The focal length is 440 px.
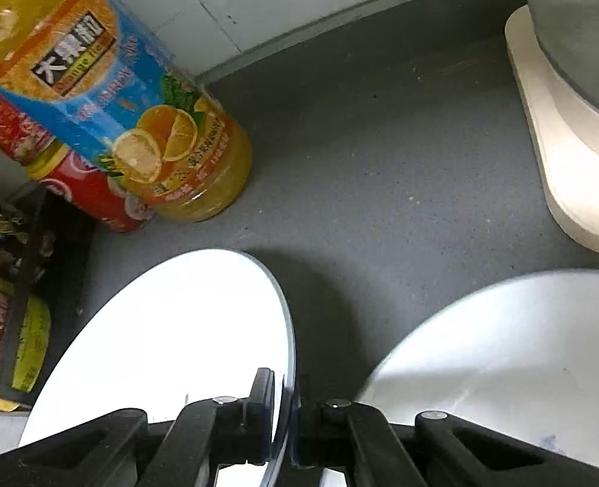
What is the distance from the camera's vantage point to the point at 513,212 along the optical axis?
0.650ft

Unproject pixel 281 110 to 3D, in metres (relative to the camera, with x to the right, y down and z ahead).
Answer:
(-0.012, -0.094, 0.306)

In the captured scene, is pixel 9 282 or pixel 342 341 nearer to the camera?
pixel 342 341

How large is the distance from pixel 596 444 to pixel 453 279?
0.100m

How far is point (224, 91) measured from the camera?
292 mm

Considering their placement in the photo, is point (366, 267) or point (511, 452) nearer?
point (511, 452)

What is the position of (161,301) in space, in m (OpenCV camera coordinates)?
(-0.067, 0.028, 0.208)

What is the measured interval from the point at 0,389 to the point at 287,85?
27.7cm

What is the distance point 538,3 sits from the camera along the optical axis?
0.465 ft

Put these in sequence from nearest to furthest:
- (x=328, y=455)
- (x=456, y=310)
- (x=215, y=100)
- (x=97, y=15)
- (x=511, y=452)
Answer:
(x=511, y=452), (x=328, y=455), (x=456, y=310), (x=97, y=15), (x=215, y=100)

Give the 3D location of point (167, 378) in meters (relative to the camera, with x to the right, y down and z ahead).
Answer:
(-0.065, 0.066, 0.205)

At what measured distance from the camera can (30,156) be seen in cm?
25.5

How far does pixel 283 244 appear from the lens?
25.5 centimetres

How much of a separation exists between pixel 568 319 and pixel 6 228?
0.363m

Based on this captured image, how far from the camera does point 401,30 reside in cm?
25.5

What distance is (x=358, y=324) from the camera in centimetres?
21.2

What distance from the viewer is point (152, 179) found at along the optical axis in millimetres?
249

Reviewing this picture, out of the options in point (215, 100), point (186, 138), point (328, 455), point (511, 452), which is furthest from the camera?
point (215, 100)

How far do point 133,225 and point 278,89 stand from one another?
147 mm

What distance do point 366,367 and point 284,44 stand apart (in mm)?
204

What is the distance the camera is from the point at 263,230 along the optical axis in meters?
0.267

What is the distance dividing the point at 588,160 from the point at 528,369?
9.3 centimetres
